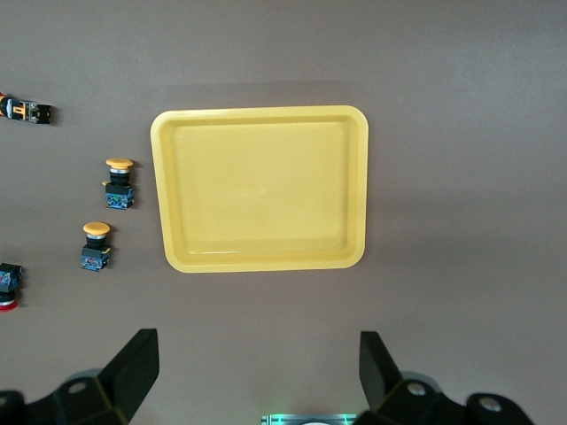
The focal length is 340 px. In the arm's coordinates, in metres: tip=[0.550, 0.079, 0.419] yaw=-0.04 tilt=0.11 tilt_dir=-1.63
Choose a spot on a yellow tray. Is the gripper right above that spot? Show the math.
Yellow tray: pixel (262, 185)
Where the gripper would land: (277, 193)
Gap right in the picture ≈ -0.024 m
Gap up in the picture ≈ 0.013 m
Picture right, in the arm's axes = (cos(yaw), sin(yaw)) = (cos(-0.04), sin(-0.04)) = (0.999, -0.040)
Picture up, in the arm's axes = (-sin(yaw), cos(yaw)) = (0.040, 0.999)
Move = gap right × picture right + gap up × picture up = -0.024 × (0.999, -0.040) + 0.013 × (0.040, 0.999) = (-0.023, 0.014) m
Goal = tip + move = (0.550, 0.079) + (-0.023, 0.014) = (0.527, 0.093) m
Distance to move = √((-0.023)² + 0.014²) = 0.027 m
Lined up (within 0.02 m)? 0.027 ≥ 0.02, so no
